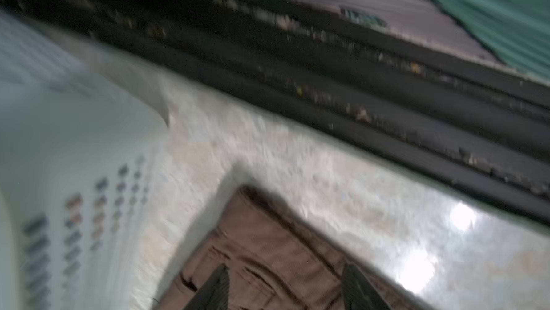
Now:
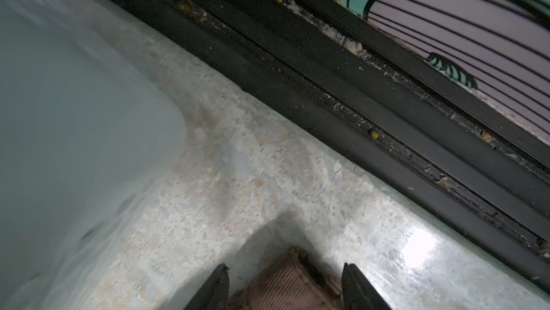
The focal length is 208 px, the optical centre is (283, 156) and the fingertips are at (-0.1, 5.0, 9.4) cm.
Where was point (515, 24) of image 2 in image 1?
out of view
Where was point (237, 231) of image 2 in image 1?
[210, 182]
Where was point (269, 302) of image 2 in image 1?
[229, 222]
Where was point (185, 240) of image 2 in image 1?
[181, 196]
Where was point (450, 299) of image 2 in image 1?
[367, 206]
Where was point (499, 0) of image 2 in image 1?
out of view
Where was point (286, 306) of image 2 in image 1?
[239, 223]
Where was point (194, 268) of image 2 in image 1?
[192, 215]
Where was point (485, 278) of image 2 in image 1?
[389, 183]
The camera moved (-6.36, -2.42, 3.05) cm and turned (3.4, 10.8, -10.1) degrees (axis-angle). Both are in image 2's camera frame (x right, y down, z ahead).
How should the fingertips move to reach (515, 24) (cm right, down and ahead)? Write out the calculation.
In image 1: out of view, so can't triangulate
Estimated depth ≈ 8.2 cm
Right of the camera ≈ 9.2 cm
Down from the camera ≈ -4.9 cm
Offset = (right, down, depth) - fingertips = (9.2, -4.9, 8.2) - (-0.1, 5.0, 9.4) = (9.3, -9.9, -1.2) cm
Between the fingers? no
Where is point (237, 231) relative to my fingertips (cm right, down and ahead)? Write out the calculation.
In image 1: (210, 182)
Lens distortion: small
With the camera's turn undone = (210, 182) rotated by (-3.4, -10.8, 10.1) degrees = (157, 179)
Disparity in x = 157 - 237 = -80 px
Pixels from centre = 157 - 283 = -126 px
Depth = (focal length · move right - pixels from centre · move ahead) / disparity = (208 · (-6.36) - (-126) · 3.05) / (-80) = (-1322.88 - (-384.3)) / (-80) = -938.58 / (-80) = 11.7 cm
Right of the camera ≈ -2.6 cm
Down from the camera ≈ 3.9 cm
Offset = (right, down, depth) - fingertips = (-2.6, 3.9, 11.7) - (-0.1, 5.0, 9.4) = (-2.5, -1.1, 2.3) cm
Between the fingers? no
